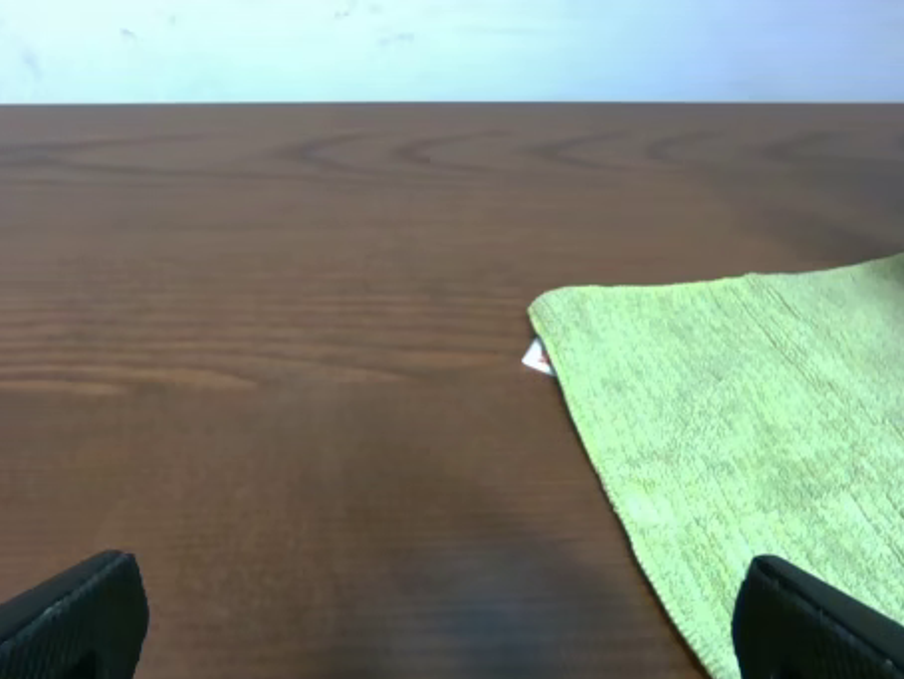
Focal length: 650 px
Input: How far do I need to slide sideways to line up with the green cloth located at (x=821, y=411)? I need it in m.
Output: Right by 0.194 meters.
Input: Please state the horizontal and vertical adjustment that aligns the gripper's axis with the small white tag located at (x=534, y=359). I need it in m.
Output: Right by 0.053 meters; down by 0.078 meters.
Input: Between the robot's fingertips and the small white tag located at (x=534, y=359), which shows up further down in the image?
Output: The robot's fingertips.
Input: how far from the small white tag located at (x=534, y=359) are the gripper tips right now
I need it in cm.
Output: Approx. 25.4 centimeters.
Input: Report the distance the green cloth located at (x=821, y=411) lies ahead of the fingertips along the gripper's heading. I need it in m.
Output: Approx. 0.208 meters.
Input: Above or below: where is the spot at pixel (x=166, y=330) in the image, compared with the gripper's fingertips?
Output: Above.
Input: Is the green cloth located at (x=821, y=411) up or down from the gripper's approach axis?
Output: Down.
